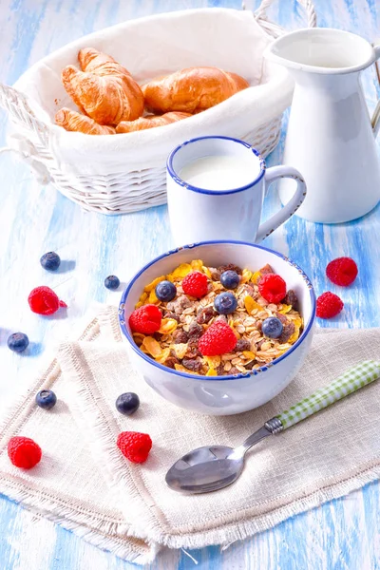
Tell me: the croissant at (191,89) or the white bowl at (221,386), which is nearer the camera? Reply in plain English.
The white bowl is closer to the camera.

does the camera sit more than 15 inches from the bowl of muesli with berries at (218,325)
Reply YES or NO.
YES.

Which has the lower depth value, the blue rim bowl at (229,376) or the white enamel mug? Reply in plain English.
The nearer one is the blue rim bowl.

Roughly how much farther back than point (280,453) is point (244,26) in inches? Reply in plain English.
Roughly 13.3 inches farther from the camera.

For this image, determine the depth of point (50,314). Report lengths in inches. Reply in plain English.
Estimated at 36.8 inches.

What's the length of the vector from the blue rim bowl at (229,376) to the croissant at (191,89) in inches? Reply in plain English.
~15.4 inches

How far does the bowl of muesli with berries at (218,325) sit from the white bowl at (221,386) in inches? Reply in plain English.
Looks like 1.9 inches.

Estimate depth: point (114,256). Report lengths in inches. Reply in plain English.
Somewhere near 39.0 inches.

